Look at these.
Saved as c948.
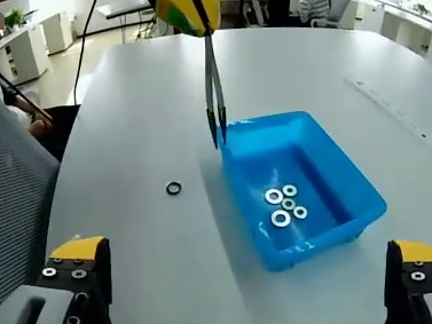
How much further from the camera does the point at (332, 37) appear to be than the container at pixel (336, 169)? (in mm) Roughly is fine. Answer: 485 mm
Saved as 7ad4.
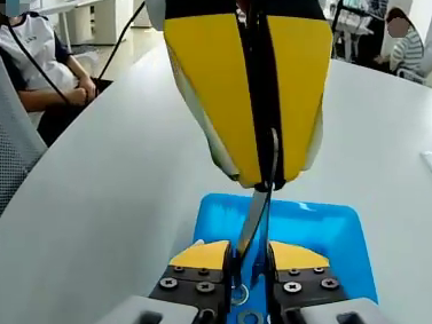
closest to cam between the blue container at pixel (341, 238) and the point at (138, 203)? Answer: the blue container at pixel (341, 238)
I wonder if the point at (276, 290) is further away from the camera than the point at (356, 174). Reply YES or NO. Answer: NO
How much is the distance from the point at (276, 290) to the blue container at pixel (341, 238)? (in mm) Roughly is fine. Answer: 130 mm
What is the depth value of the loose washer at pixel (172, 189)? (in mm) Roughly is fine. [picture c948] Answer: 278 mm
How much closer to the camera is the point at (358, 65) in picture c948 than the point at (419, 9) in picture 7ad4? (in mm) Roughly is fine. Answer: 1696 mm
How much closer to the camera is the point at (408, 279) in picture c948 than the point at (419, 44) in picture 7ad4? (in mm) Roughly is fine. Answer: 1140 mm
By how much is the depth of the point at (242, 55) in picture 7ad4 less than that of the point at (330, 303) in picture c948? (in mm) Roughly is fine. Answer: 113 mm
